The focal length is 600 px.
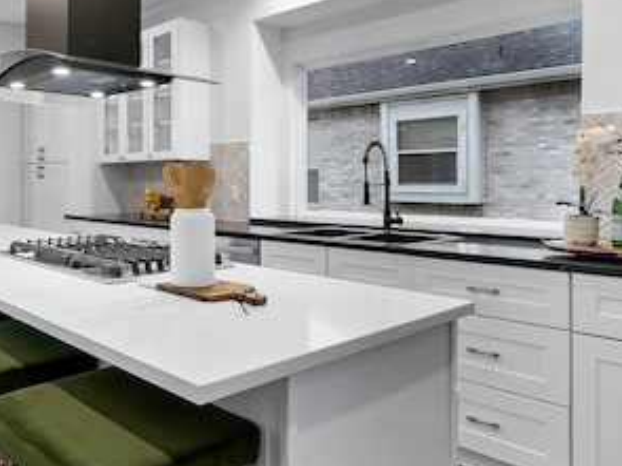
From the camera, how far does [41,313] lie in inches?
49.5

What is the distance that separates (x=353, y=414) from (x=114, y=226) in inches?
127

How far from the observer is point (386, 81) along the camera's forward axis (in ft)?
13.1

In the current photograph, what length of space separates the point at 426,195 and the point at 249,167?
1.25 metres

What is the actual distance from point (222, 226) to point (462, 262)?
1.65 meters

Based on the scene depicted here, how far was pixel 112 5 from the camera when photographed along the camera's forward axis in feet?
6.39

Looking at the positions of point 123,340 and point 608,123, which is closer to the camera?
point 123,340

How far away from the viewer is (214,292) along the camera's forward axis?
4.89ft

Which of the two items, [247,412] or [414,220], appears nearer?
[247,412]

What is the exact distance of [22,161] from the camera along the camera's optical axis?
5.45 meters

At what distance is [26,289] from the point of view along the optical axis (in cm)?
149

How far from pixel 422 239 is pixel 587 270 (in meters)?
0.94

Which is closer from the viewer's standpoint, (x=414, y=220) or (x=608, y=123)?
(x=608, y=123)

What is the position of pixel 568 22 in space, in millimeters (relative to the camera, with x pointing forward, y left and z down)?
(3123, -1218, -1042)

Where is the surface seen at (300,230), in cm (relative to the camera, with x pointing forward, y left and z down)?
(358, 8, -2)

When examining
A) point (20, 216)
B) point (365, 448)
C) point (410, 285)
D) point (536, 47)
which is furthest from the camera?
point (20, 216)

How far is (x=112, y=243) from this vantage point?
214 centimetres

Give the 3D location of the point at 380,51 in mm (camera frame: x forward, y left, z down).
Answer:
(3743, -406, -1128)

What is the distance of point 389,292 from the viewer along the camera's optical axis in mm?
1639

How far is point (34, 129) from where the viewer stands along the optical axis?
526 centimetres

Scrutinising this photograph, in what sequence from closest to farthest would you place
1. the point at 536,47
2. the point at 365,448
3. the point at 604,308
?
the point at 365,448 → the point at 604,308 → the point at 536,47

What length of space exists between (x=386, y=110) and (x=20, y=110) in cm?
357

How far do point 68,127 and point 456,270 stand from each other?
139 inches
